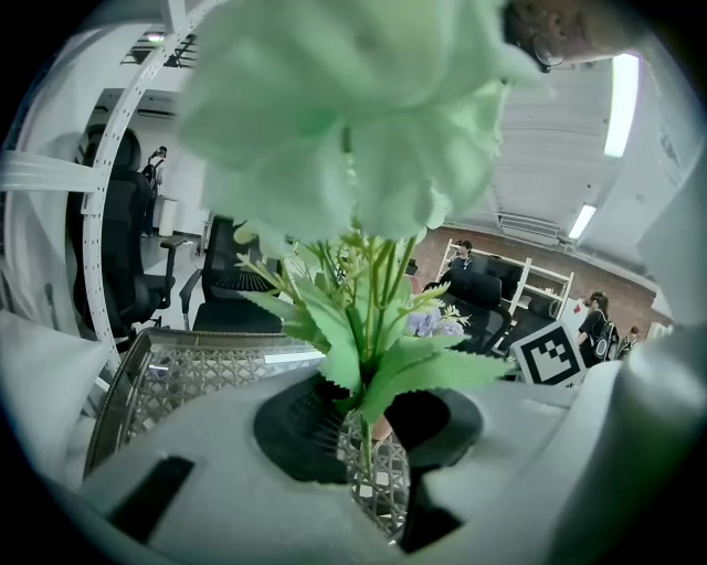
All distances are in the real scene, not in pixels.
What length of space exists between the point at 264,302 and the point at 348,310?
5.7 cm

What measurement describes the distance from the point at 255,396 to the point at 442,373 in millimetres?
82

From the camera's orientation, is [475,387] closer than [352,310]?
Yes

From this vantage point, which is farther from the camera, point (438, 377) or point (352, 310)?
point (352, 310)

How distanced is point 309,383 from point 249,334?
50.5 cm

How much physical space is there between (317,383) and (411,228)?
3.44 inches

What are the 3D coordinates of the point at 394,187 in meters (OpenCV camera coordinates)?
(0.014, -0.035, 0.056)

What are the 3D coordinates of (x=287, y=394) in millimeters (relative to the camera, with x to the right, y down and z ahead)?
(-32, 53, 66)

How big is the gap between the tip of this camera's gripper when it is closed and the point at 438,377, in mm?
56

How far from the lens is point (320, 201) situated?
56 millimetres

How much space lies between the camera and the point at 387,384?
73 millimetres

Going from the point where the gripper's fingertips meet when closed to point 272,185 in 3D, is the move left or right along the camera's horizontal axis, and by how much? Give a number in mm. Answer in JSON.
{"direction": "left", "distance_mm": 39}

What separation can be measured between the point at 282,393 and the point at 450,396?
0.246 feet

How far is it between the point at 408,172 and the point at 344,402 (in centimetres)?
11.6

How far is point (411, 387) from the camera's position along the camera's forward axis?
0.06m

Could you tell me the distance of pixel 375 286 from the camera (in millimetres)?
87

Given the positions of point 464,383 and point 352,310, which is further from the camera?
point 352,310

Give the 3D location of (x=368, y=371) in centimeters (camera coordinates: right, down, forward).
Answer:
(0.7, 5.5, 9.5)

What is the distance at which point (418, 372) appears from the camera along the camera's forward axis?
2.65 inches

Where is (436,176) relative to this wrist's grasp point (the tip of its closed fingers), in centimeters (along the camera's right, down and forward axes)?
(2.1, -9.2, -5.8)

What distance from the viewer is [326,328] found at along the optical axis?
0.278 ft

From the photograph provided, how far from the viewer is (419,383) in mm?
63

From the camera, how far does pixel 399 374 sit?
72 mm

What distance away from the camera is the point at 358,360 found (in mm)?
92
